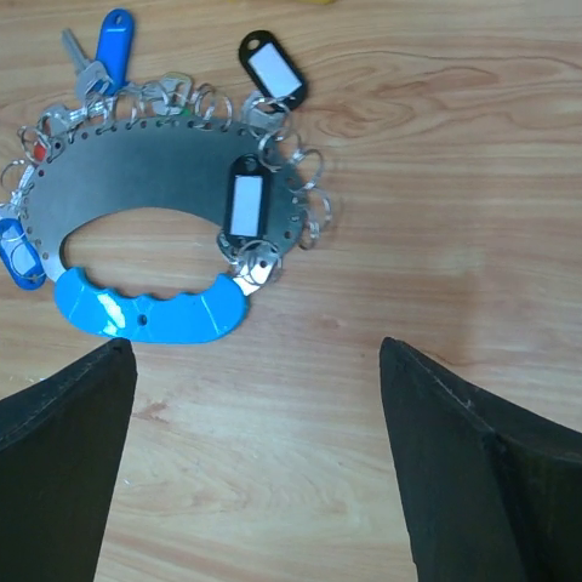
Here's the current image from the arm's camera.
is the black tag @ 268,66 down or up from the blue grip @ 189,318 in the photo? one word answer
Up
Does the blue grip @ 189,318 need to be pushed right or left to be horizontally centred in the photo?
Right
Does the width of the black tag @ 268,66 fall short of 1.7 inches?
Yes
